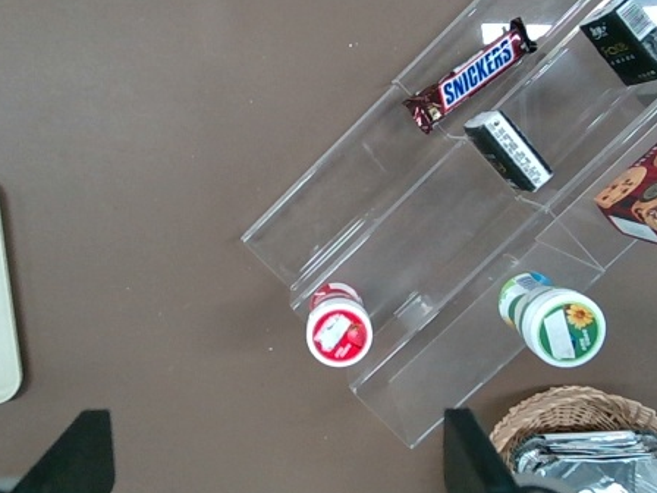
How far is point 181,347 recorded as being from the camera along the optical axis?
64.2cm

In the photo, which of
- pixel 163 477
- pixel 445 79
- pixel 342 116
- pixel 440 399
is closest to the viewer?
pixel 445 79

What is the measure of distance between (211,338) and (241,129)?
0.23m

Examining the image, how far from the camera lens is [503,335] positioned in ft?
1.80

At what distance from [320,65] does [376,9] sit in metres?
0.08

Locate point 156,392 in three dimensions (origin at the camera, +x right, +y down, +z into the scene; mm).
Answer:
(-190, 161, 650)

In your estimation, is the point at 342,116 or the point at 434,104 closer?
the point at 434,104

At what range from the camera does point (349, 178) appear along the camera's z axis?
0.61 m

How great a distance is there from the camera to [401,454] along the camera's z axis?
0.66 meters

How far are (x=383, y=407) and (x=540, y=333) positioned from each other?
0.28 meters

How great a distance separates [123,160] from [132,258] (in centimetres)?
10.6

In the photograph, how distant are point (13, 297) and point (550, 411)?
0.59 metres

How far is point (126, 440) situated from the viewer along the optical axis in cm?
65.8

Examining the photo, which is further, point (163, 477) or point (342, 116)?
point (163, 477)

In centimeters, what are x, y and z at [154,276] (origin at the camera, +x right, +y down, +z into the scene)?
(-18.9, 3.3, 63.2)

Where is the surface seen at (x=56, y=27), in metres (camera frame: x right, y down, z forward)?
(-0.283, -0.228, 0.592)

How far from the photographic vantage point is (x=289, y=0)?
58.7 cm

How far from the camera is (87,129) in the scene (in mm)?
608

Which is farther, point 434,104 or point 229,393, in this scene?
point 229,393

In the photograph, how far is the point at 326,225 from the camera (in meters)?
0.62

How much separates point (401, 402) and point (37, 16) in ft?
1.79

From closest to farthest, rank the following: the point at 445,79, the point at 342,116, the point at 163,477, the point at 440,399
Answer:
the point at 445,79 → the point at 440,399 → the point at 342,116 → the point at 163,477

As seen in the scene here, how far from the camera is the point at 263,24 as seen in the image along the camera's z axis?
591mm
